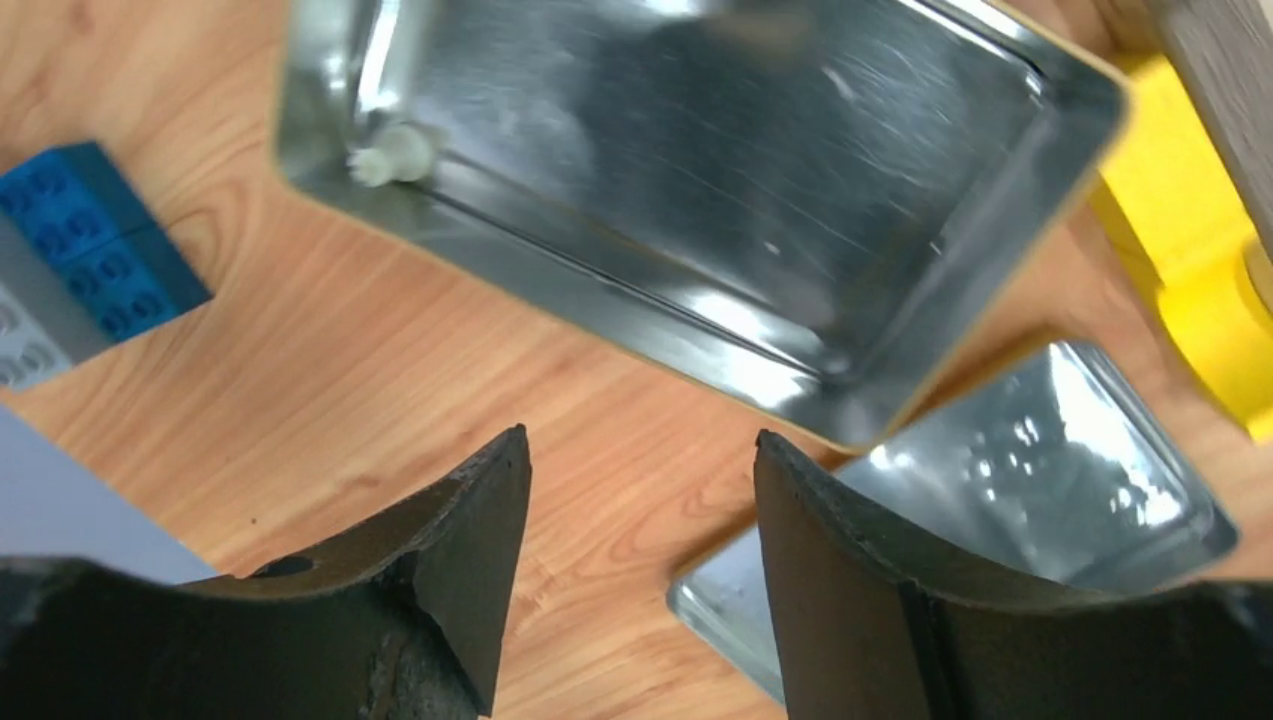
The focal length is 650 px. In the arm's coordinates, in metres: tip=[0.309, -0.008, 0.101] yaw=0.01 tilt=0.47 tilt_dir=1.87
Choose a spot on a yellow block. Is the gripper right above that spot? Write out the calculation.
Yellow block: at (1164, 201)
Where the gripper would land: (679, 308)
Offset right in the image ~ 0.132 m
Offset up in the image ~ 0.048 m
Image right, in the arm's axes = (cos(yaw), sin(yaw)) = (cos(0.01), sin(0.01)) = (1.000, 0.010)
Image up, in the arm's axes = (-sin(yaw), cos(yaw)) = (-0.010, 1.000)
Move = offset right * image right + offset up * image up = 0.132 * (1.000, 0.010) + 0.048 * (-0.010, 1.000) = (0.132, 0.049) m
New position = tip + move = (0.309, -0.008) + (0.132, 0.049) = (0.441, 0.041) m
Distance to move = sqrt(0.132**2 + 0.049**2) = 0.141 m
Lined up (within 0.02 m)? 0.141 >= 0.02, so no
